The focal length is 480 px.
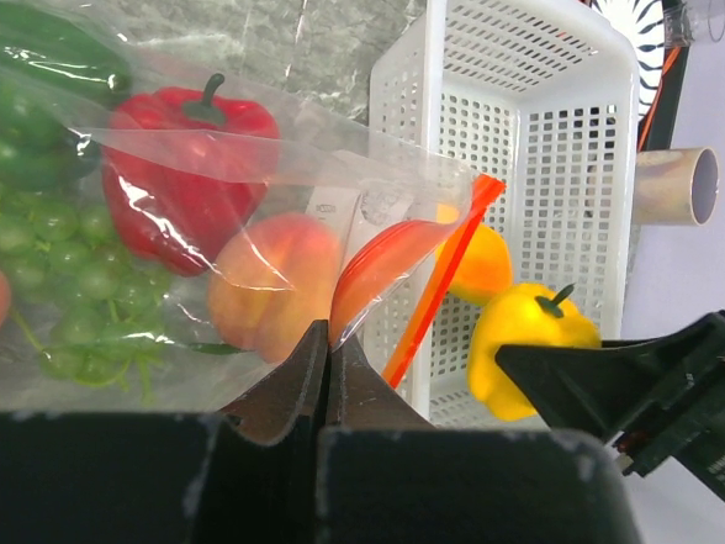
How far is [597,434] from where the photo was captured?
10.14 inches

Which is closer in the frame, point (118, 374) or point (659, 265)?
point (118, 374)

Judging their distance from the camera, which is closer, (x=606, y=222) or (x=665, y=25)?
(x=606, y=222)

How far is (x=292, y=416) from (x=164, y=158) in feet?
0.640

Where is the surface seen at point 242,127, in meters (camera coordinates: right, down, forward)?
(-0.063, -0.076, 0.254)

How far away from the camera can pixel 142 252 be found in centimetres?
24.6

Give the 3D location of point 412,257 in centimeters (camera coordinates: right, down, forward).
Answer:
(1.4, -0.4, 14.0)

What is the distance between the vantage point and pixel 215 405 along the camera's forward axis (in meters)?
0.322

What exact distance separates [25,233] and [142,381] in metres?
0.108

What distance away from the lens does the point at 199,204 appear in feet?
0.783

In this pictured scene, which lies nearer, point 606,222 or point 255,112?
point 255,112

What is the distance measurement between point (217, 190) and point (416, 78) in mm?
131

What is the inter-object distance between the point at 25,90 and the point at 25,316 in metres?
0.106

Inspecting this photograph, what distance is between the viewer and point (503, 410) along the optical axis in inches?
12.58

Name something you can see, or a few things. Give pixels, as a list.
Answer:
- zipper (437,286)

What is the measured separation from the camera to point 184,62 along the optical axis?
0.940 feet

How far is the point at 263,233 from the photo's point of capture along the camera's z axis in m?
0.236

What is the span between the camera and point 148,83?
0.873ft
